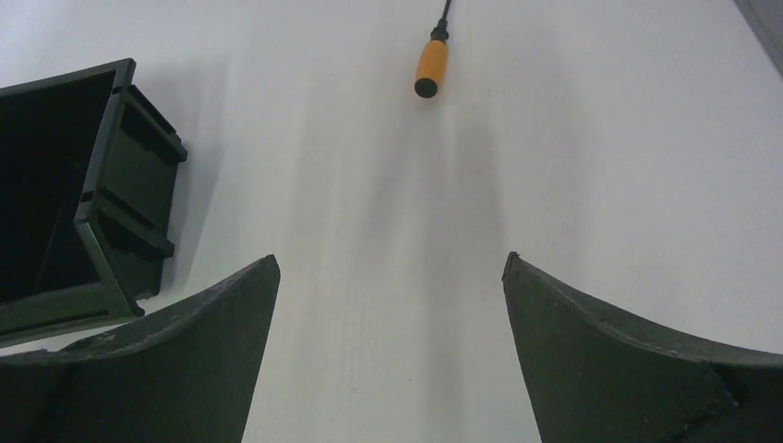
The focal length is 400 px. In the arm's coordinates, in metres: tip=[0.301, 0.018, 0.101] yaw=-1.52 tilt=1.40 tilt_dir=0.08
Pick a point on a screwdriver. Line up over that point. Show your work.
Screwdriver: at (431, 66)
Spot straight below the gripper: (418, 327)
Gap right in the picture ≈ 0.019 m
Gap up in the picture ≈ 0.193 m
Picture right, in the arm's axes = (cos(yaw), sin(yaw)) = (cos(-1.52), sin(-1.52)) = (0.051, -0.999)
Picture up, in the arm's axes = (-sin(yaw), cos(yaw)) = (0.999, 0.051)
Move = gap right × picture right + gap up × picture up = 0.019 × (0.051, -0.999) + 0.193 × (0.999, 0.051) = (0.194, -0.009) m
New position = tip + move = (0.301, 0.018) + (0.194, -0.009) = (0.495, 0.009) m
Distance to move = √(0.194² + (-0.009)²) = 0.194 m
Already lined up (within 0.02 m)? 0.194 ≥ 0.02, so no
